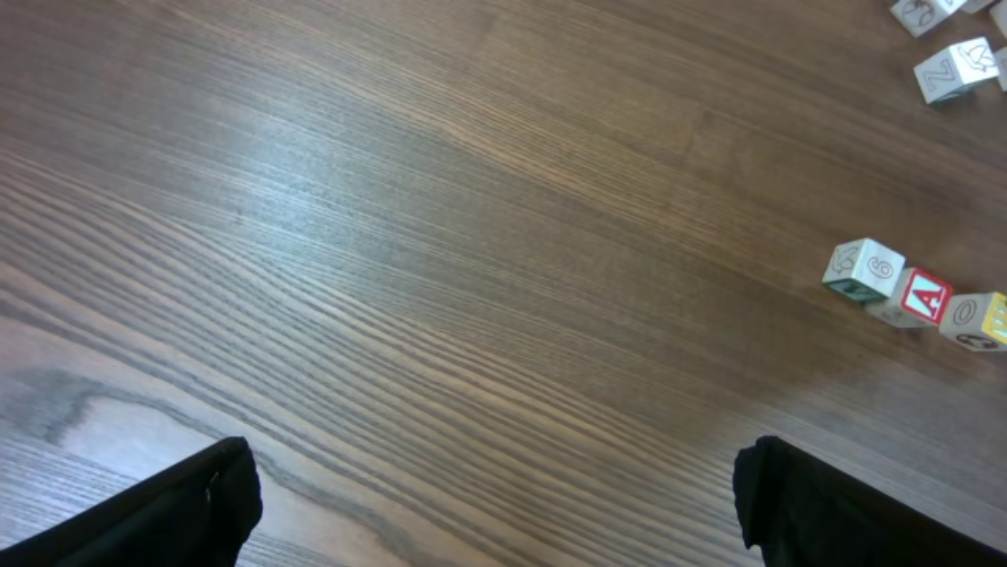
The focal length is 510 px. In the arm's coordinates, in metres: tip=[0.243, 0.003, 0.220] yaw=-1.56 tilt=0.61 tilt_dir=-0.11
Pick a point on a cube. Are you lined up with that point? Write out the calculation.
Cube: at (866, 265)
Where the gripper would land, going straight down: (472, 392)
Error right in the picture ~ 0.252 m
Error up in the picture ~ 0.083 m
Picture right, in the arm's axes = (cos(yaw), sin(yaw)) = (cos(-1.56), sin(-1.56)) = (0.011, -1.000)
Picture up, in the arm's axes = (-sin(yaw), cos(yaw)) = (1.000, 0.011)
Move = error right * picture right + error up * picture up = 0.252 * (0.011, -1.000) + 0.083 * (1.000, 0.011) = (0.086, -0.251) m
Goal = tip + move = (0.243, 0.003) + (0.086, -0.251) = (0.329, -0.248) m
Length of the move = sqrt(0.086**2 + (-0.251)**2) = 0.265 m
Lined up (within 0.02 m)? 0.265 >= 0.02, so no
